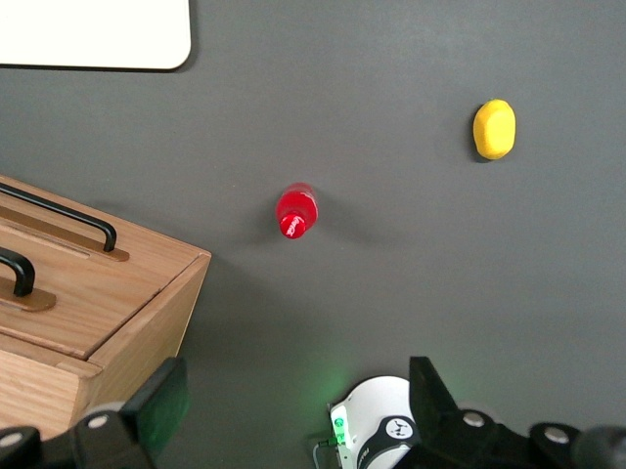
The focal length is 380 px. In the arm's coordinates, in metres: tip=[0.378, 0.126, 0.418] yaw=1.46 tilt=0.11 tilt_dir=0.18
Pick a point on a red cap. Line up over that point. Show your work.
Red cap: at (293, 229)
Going straight down, the gripper lands at: (301, 232)
Gap right in the picture ≈ -0.009 m
Gap up in the picture ≈ 0.004 m
Picture right, in the arm's axes = (cos(yaw), sin(yaw)) = (cos(1.46), sin(1.46)) = (0.111, 0.994)
Picture up, in the arm's axes = (-sin(yaw), cos(yaw)) = (-0.994, 0.111)
Move = gap right × picture right + gap up × picture up = -0.009 × (0.111, 0.994) + 0.004 × (-0.994, 0.111) = (-0.005, -0.009) m
New position = tip + move = (0.378, 0.126) + (-0.005, -0.009) = (0.373, 0.117) m
Length of the move = √((-0.005)² + (-0.009)²) = 0.010 m
Lined up to begin with (within 0.02 m)? 0.010 < 0.02, so yes
